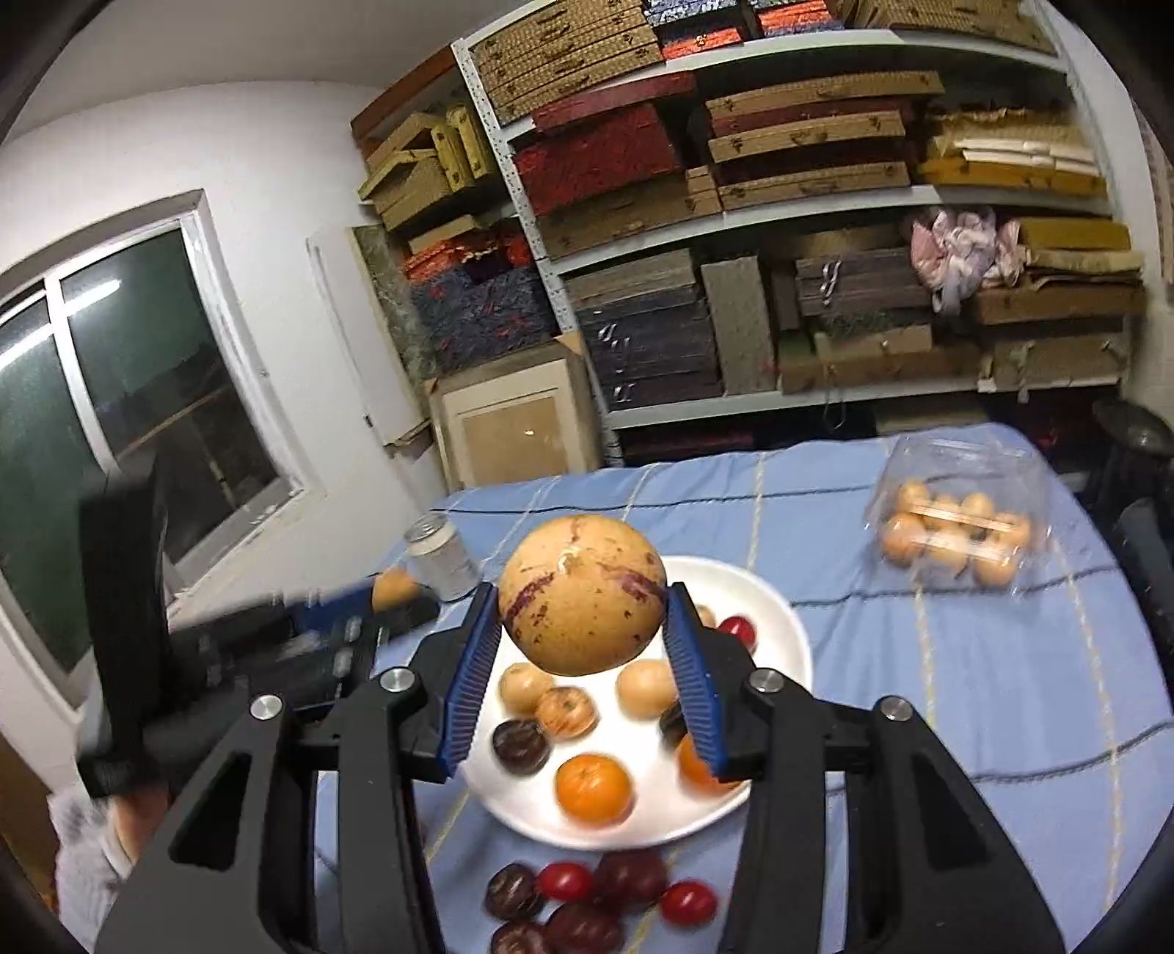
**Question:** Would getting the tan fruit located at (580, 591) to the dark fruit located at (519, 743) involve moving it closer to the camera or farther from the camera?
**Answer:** farther

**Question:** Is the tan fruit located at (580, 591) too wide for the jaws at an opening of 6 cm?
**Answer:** nope

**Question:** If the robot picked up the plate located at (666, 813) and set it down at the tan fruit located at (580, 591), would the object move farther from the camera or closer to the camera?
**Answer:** closer

